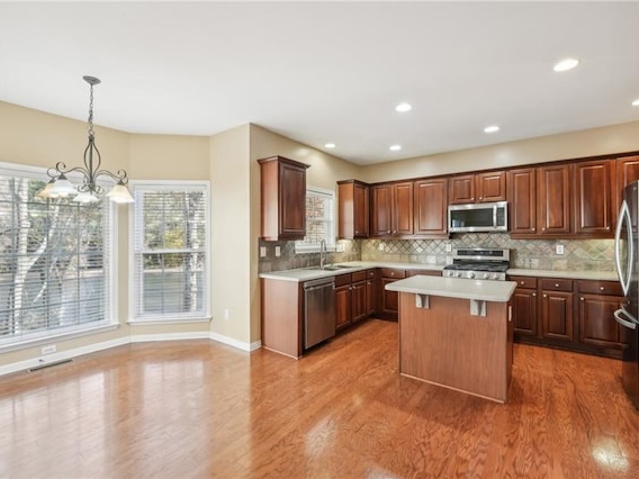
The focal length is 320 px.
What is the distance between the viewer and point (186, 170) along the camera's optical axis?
4.27 m

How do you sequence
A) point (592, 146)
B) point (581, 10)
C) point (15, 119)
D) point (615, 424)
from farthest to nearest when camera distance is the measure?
point (592, 146)
point (15, 119)
point (615, 424)
point (581, 10)

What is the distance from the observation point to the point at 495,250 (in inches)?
188

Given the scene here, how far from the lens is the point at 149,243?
418cm

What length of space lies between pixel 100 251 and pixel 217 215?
1.46 meters

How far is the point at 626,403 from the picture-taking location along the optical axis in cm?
265

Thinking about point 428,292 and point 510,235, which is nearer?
point 428,292

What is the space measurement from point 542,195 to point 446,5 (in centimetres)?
333

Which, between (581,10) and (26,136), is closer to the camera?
(581,10)

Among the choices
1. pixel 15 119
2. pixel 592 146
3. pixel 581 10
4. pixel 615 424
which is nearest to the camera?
pixel 581 10

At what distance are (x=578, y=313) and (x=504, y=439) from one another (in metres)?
2.44

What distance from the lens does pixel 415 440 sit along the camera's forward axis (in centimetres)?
217

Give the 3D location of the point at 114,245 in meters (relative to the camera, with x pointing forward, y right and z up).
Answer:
(4.02, -2.59, -0.08)

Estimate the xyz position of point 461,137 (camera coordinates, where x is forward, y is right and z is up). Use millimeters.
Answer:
(4488, 1984, 1419)

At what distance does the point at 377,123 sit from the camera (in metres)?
3.92

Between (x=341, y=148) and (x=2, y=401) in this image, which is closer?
(x=2, y=401)

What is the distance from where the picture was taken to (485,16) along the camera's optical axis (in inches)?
79.0

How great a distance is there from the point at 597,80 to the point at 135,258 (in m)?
5.29

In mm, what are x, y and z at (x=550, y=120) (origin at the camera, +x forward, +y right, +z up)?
(3837, 2751, 1412)

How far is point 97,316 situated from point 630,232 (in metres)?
5.48

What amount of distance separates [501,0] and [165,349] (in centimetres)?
450

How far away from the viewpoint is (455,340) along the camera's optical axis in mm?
2886

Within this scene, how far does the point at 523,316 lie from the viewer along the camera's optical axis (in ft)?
13.4
